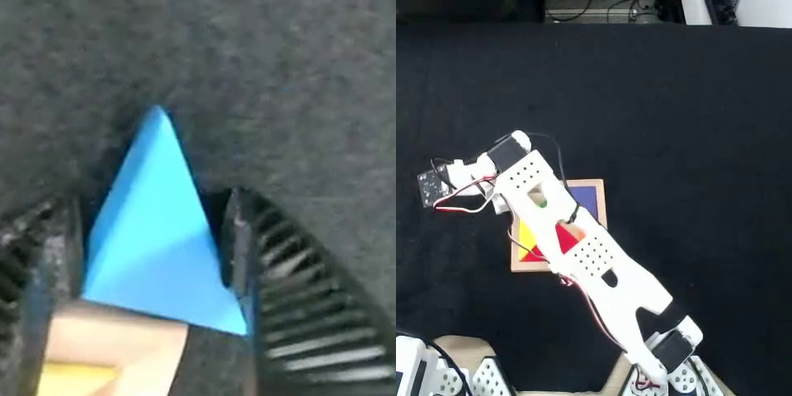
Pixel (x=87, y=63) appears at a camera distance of 11.1 cm.
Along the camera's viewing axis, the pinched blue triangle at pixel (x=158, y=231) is 12.3 cm out.
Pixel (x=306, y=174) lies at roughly 13.5 cm from the camera.
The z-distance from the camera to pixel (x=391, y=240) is 14.8 cm.
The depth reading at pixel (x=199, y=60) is 11.7 cm.
